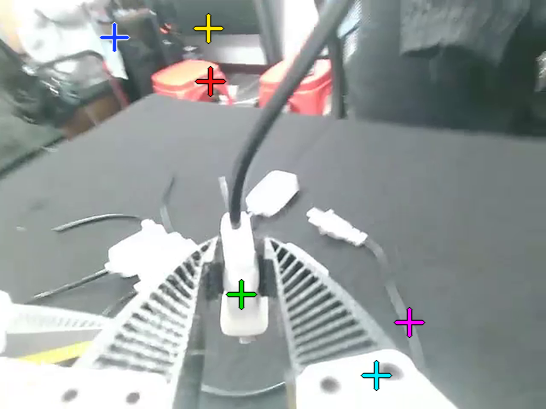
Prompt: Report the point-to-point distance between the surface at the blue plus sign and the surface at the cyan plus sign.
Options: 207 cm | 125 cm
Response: 207 cm

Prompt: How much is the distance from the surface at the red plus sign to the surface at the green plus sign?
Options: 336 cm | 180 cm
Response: 180 cm

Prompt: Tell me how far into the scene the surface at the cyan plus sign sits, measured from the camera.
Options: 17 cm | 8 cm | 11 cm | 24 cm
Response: 8 cm

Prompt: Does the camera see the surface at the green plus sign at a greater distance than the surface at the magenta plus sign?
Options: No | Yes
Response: No

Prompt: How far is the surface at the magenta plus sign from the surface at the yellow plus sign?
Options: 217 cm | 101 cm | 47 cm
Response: 217 cm

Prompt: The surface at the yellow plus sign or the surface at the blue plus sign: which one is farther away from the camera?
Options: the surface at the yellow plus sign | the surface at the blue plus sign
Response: the surface at the yellow plus sign

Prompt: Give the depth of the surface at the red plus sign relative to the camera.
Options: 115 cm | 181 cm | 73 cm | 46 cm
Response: 181 cm

